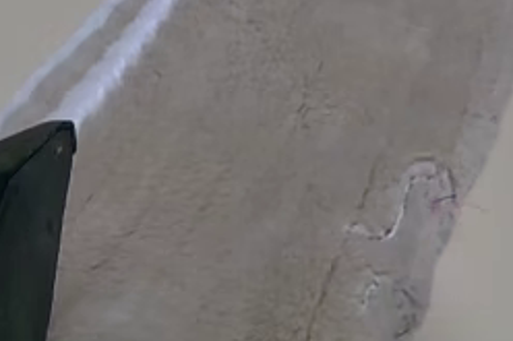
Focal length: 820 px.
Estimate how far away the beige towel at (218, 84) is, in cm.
26.2
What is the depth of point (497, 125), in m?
0.25
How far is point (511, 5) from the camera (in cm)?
29.1
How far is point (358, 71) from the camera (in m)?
0.26
